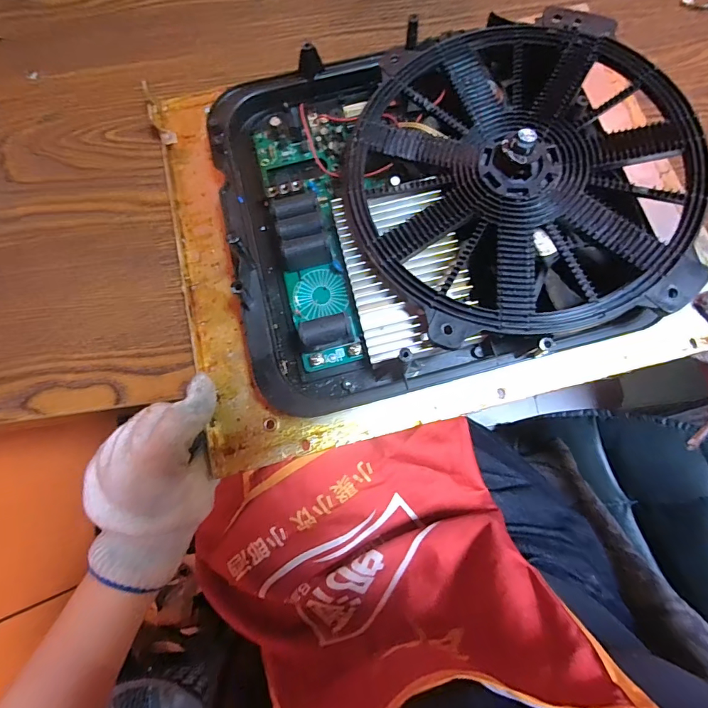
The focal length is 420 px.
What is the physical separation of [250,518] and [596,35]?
0.501m

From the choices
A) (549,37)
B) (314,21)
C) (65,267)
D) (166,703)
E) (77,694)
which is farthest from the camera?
(166,703)

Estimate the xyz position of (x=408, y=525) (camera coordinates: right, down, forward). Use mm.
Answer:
(54, 169, 422)

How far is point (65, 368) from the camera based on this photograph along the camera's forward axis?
0.328 m

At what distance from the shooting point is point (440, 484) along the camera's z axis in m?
0.430

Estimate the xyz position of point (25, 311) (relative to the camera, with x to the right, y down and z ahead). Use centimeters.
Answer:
(-26.0, -3.4, 33.9)

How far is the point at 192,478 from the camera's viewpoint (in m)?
0.291

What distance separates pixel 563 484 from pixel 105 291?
0.579m

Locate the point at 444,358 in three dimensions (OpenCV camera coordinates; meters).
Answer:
(0.067, 0.003, 0.310)

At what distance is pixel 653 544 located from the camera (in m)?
0.540

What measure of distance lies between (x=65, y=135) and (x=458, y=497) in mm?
498

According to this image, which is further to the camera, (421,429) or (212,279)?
(421,429)

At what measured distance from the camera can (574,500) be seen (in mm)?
556

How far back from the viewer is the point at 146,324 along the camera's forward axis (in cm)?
33.3

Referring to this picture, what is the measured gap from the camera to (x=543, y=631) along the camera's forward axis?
0.839 ft

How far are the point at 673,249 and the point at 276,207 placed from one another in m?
0.264

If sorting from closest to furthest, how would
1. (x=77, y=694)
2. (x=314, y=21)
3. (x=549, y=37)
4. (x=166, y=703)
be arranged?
(x=77, y=694)
(x=549, y=37)
(x=314, y=21)
(x=166, y=703)

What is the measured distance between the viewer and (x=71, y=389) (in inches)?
12.75

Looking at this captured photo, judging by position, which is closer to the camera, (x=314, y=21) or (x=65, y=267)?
(x=65, y=267)

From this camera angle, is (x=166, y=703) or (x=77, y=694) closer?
(x=77, y=694)

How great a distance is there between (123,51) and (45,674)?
1.605ft

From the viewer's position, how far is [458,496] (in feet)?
1.410

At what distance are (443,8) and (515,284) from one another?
1.013 feet
